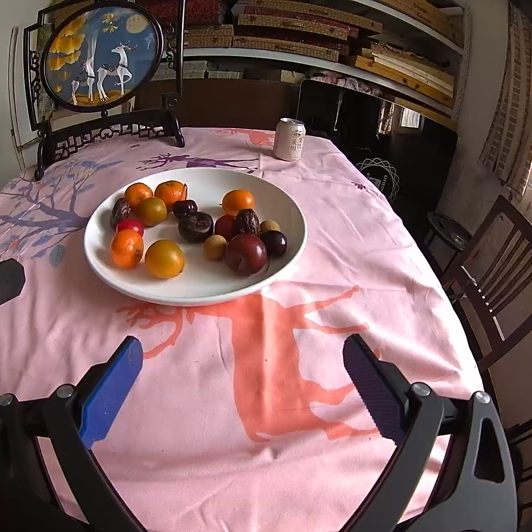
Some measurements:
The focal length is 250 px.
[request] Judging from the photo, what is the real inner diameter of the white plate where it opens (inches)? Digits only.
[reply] 9.4
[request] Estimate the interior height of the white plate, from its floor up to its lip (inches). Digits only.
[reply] 1.2
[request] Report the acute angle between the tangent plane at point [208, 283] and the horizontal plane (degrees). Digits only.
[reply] 3
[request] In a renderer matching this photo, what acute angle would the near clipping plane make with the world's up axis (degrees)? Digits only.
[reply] 44
